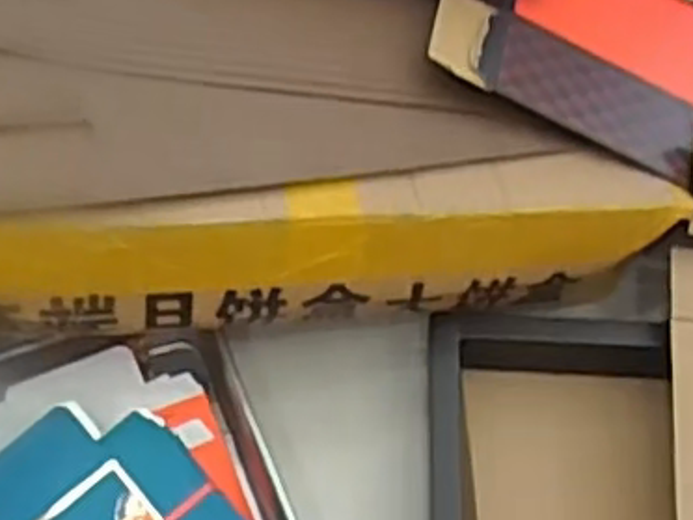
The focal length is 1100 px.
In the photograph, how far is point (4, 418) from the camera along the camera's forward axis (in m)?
0.79

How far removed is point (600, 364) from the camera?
83.5 centimetres

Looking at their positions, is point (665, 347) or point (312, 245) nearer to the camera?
point (312, 245)

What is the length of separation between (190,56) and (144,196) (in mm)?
119

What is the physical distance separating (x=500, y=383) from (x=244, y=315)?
9.05 inches

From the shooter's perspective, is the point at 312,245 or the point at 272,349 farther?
the point at 272,349

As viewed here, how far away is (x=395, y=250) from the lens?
73.6 centimetres

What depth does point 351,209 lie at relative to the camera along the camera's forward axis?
0.72 meters

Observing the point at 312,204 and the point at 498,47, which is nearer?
the point at 312,204

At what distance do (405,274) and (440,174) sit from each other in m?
0.07

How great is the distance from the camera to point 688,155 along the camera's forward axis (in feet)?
2.66

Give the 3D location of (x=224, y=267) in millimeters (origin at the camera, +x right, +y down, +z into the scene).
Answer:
(-79, 5, 708)

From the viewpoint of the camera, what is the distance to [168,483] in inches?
28.93

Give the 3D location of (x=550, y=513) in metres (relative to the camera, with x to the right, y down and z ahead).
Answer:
(0.143, 0.179, 0.785)

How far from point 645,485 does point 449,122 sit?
28.4cm

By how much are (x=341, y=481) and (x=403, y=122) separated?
0.27 m

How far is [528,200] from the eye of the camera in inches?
29.76

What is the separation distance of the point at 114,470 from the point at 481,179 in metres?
0.32

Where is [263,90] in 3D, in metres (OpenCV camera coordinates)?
(-0.057, -0.116, 0.753)

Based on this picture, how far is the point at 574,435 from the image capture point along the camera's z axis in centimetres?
81.6

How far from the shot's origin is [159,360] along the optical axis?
0.82 metres
